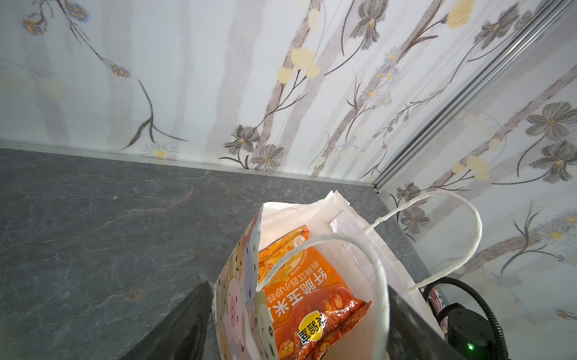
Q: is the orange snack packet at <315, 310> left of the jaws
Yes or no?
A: No
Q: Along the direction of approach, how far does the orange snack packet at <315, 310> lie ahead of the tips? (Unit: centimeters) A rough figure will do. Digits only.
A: 7
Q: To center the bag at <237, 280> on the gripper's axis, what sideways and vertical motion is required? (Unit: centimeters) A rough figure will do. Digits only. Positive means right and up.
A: [-5, -8]
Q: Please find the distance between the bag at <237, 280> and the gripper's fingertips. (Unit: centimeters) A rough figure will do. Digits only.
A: 12
